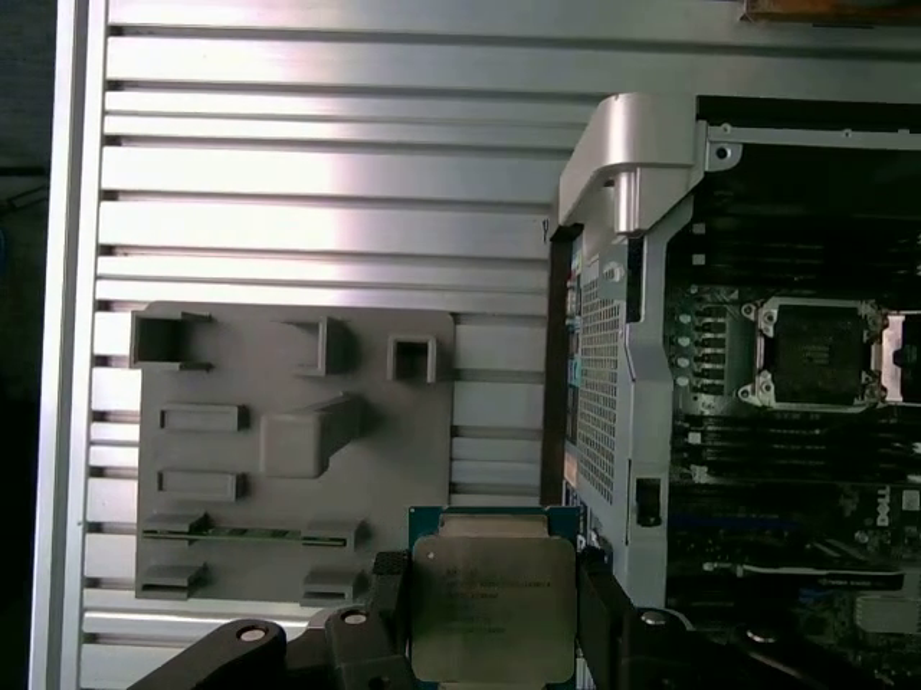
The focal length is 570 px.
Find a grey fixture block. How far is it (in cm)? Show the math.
Location: (302, 439)
Opposite edges: (303, 408), (322, 473)
Apparent size = sqrt((322 - 303)**2 + (473 - 408)**2) = 68 px
True size ~ 3.1 cm
Depth = focal length * true size / apparent size = 570 * 3.1 / 68 = 26.0 cm
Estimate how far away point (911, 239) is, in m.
0.369
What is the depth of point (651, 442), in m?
0.231
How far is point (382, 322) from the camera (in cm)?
39.9
